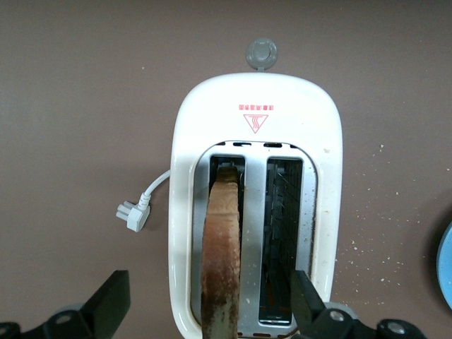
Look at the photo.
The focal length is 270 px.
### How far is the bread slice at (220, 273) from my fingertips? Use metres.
0.041 metres

